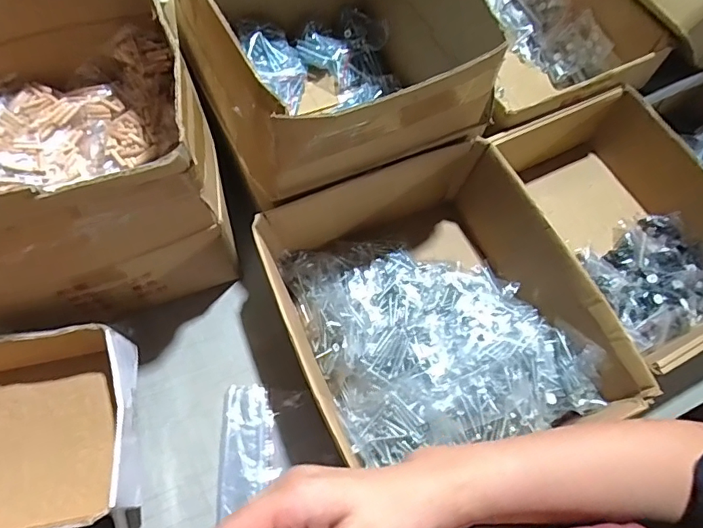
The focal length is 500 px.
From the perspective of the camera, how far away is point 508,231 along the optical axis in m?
0.55

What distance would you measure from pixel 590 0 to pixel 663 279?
392mm

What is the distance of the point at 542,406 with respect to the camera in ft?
1.54

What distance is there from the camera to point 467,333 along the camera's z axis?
499 mm

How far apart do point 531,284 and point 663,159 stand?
24.1 cm

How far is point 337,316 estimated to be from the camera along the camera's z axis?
0.52 meters

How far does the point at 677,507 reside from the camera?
322 millimetres

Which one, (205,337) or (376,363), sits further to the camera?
(205,337)

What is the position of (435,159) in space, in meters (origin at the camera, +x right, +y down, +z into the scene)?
(0.092, -0.115, 0.551)

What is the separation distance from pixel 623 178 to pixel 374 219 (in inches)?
13.57

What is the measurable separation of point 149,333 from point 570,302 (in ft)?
1.46

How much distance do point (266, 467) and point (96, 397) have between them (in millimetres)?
184

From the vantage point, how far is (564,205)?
2.144 feet

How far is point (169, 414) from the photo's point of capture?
524mm

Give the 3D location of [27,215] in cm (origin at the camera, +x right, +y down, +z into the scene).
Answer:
(-24.5, -3.6, 36.9)

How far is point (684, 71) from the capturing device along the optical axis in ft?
2.07

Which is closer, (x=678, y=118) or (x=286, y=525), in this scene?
(x=286, y=525)

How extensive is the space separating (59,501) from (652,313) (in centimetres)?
63.9

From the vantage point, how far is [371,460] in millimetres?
446

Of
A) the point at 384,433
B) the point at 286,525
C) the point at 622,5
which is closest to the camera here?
the point at 286,525

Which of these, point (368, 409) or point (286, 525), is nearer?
point (286, 525)

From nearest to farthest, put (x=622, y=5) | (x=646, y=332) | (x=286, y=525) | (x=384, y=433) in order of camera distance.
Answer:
(x=286, y=525) → (x=384, y=433) → (x=646, y=332) → (x=622, y=5)

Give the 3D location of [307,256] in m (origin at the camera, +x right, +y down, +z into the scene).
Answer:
(-0.051, -0.009, 0.571)
